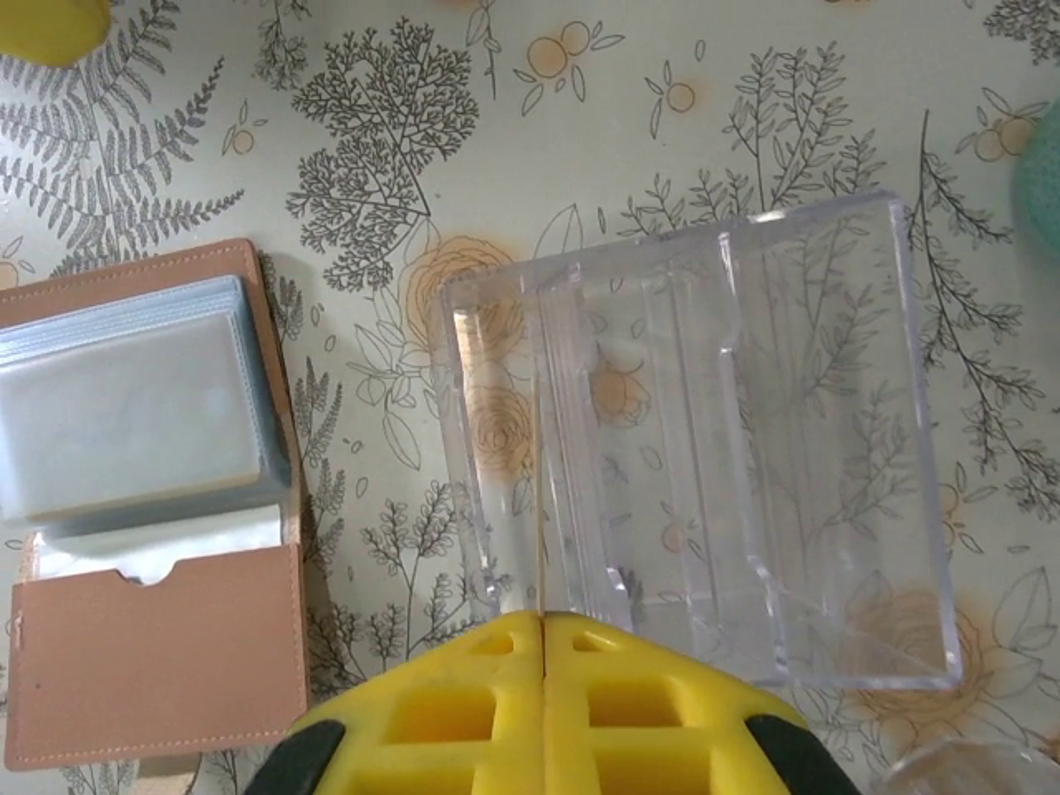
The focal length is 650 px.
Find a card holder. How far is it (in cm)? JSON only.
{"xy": [153, 487], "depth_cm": 20.5}
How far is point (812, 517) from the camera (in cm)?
19.3
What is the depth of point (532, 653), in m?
0.076
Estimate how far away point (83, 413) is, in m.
0.207
